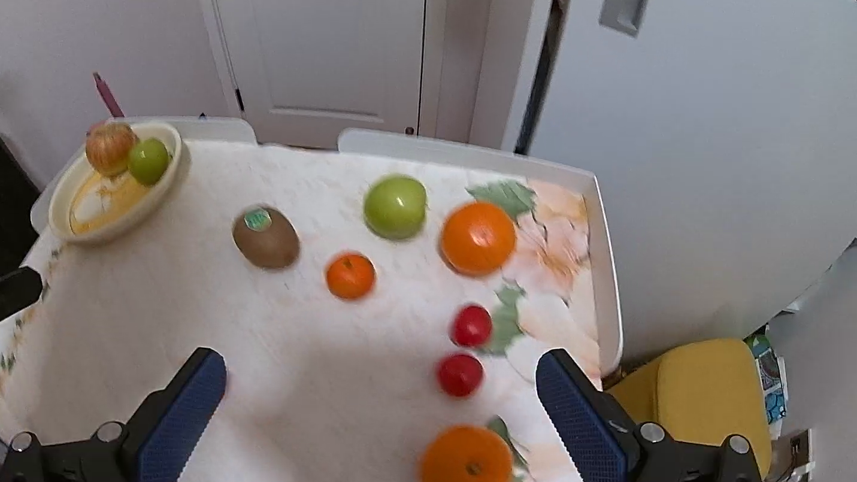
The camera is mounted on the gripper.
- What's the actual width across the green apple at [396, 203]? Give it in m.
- 0.051 meters
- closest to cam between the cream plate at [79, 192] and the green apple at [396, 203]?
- The green apple
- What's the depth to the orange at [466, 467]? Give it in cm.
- 17.4 centimeters
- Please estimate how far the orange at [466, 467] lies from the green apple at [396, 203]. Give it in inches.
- 7.9 inches
